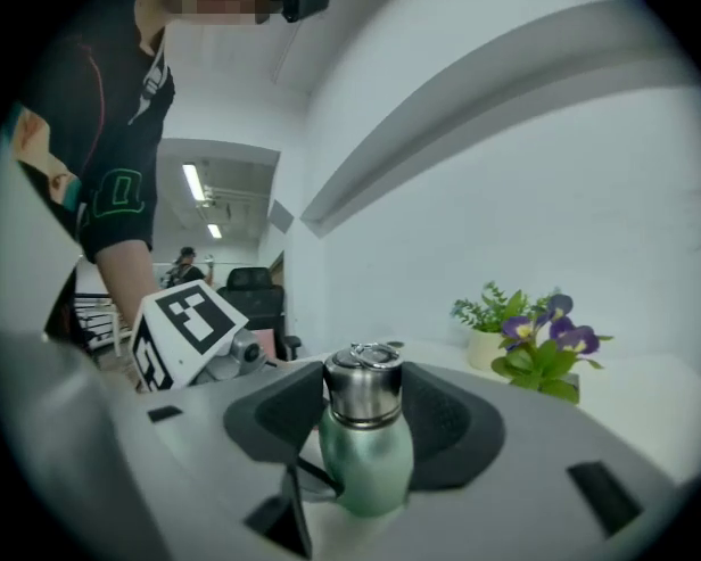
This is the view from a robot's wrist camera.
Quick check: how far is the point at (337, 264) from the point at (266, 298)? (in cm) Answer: 63.6
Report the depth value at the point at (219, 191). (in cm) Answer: 261.5
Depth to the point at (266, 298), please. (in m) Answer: 1.231
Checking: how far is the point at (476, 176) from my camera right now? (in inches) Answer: 14.0
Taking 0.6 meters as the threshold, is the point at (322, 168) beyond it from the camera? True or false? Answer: true
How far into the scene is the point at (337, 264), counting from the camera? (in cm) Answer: 101.9
